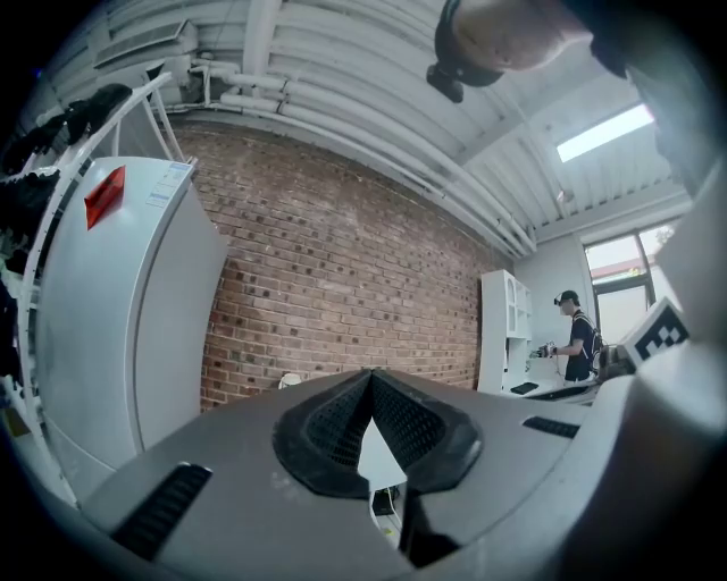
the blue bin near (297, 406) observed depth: Blue bin not visible
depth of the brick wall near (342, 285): 39.5 in
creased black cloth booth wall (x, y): Not visible
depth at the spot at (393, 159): 45.3 in
